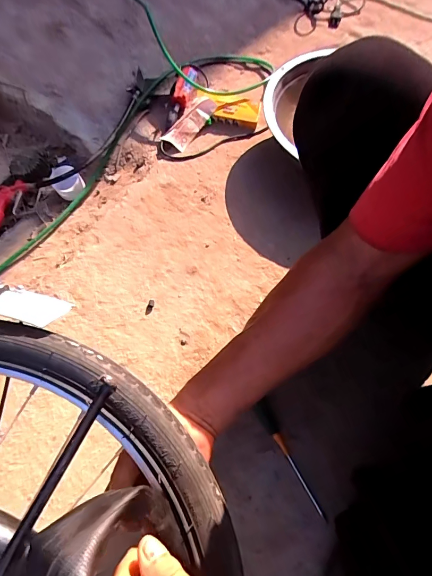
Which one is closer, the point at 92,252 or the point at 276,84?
the point at 92,252

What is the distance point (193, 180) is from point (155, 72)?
0.286 metres

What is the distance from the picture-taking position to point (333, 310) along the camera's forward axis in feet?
1.216

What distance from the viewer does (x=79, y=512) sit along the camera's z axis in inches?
9.78

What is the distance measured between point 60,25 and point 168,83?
0.271 metres

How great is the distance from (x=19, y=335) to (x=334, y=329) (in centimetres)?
30.4

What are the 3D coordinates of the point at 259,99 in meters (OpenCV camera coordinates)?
(0.100, -0.435, 0.824)

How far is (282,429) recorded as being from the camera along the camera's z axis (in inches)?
22.11

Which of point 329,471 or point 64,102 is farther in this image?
point 64,102

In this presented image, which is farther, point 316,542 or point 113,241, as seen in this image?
point 113,241

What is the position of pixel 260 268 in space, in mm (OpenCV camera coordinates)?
(84, -38, 680)

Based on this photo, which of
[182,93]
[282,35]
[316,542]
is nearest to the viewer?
[316,542]

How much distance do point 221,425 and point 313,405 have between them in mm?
260

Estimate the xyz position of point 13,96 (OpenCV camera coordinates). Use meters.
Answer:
(-0.426, -0.402, 0.750)

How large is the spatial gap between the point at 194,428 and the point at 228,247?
0.403 metres

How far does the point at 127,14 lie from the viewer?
82.4 cm

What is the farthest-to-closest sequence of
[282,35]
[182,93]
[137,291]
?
[282,35], [182,93], [137,291]

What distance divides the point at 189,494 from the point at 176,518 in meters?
0.023

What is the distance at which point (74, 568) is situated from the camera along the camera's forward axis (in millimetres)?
218

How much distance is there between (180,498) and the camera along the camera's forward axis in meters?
0.300

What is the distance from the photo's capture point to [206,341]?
612 millimetres

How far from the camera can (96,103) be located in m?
0.776

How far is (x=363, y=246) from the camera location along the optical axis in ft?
1.167
